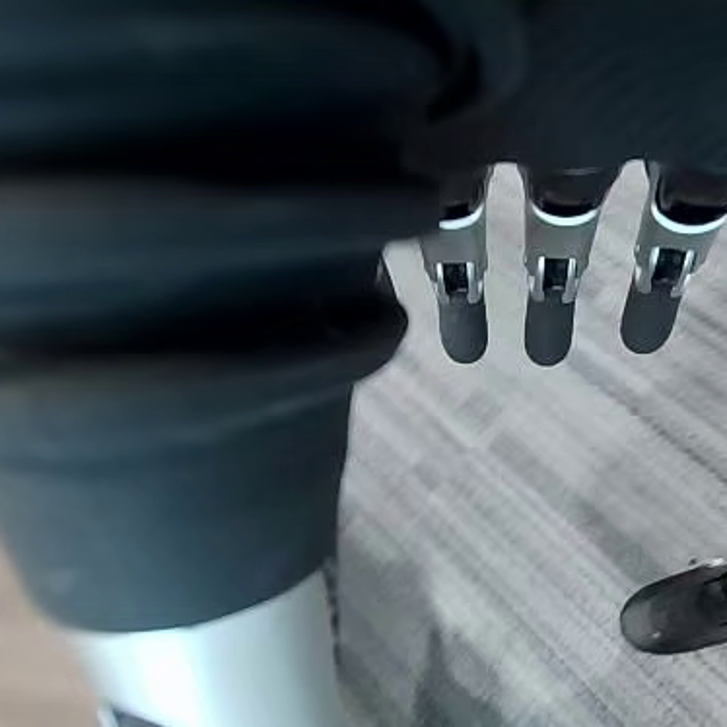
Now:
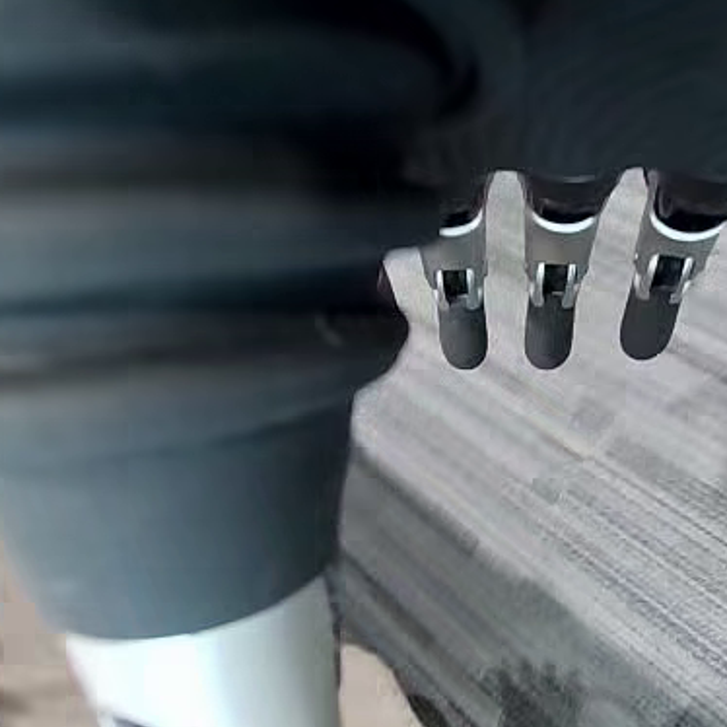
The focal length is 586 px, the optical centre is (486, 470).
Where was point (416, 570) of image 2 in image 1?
hidden
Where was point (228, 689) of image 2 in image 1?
on the gripper
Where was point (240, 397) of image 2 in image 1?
on the gripper
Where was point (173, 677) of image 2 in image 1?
on the gripper
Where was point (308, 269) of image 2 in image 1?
on the gripper
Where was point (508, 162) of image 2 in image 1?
on the gripper
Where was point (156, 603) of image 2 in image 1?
on the gripper
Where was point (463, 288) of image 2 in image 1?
on the gripper
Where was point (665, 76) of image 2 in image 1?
on the gripper
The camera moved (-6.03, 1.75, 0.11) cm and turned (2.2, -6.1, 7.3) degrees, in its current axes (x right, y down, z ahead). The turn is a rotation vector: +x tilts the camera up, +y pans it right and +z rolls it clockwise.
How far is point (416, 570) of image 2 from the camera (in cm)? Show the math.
In image 1: hidden, so can't triangulate
Estimated depth ~ 71.1 cm
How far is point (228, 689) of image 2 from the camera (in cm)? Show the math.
In image 1: it moves with the camera, so can't triangulate
Estimated depth ~ 6.6 cm
